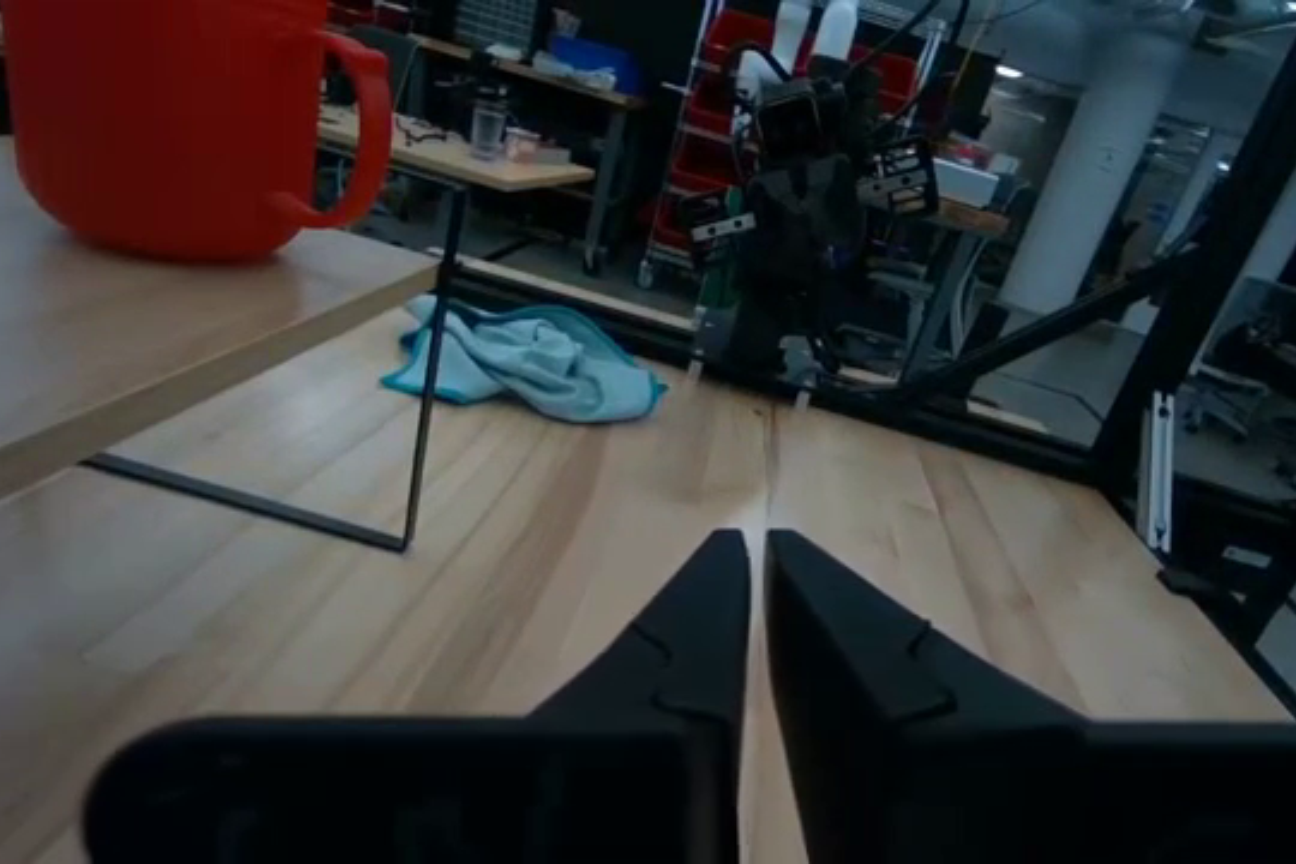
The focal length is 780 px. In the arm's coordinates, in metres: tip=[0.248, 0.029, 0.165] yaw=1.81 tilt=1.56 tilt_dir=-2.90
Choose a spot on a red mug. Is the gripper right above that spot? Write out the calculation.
Red mug: at (159, 85)
Where the gripper would land: below the picture
Gap right in the picture ≈ -0.177 m
Gap up in the picture ≈ 0.143 m
Picture right, in the arm's axes = (cos(yaw), sin(yaw)) = (cos(1.81), sin(1.81)) = (-0.237, 0.972)
Picture up, in the arm's axes = (-sin(yaw), cos(yaw)) = (-0.972, -0.237)
Move = gap right × picture right + gap up × picture up = -0.177 × (-0.237, 0.972) + 0.143 × (-0.972, -0.237) = (-0.097, -0.206) m
Target = tip + move = (0.248, 0.029) + (-0.097, -0.206) = (0.151, -0.177) m
Length of the move = √((-0.097)² + (-0.206)²) = 0.228 m
Lined up (within 0.02 m)? 0.228 ≥ 0.02, so no
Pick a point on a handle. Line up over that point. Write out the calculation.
Handle: at (363, 61)
Where the gripper would land: below the picture
Gap right in the picture ≈ -0.129 m
Gap up in the picture ≈ 0.161 m
Picture right, in the arm's axes = (cos(yaw), sin(yaw)) = (cos(1.81), sin(1.81)) = (-0.237, 0.972)
Picture up, in the arm's axes = (-sin(yaw), cos(yaw)) = (-0.972, -0.237)
Move = gap right × picture right + gap up × picture up = -0.129 × (-0.237, 0.972) + 0.161 × (-0.972, -0.237) = (-0.126, -0.164) m
Target = tip + move = (0.248, 0.029) + (-0.126, -0.164) = (0.122, -0.135) m
Length of the move = √((-0.126)² + (-0.164)²) = 0.207 m
Lined up already (within 0.02 m)? 0.207 ≥ 0.02, so no
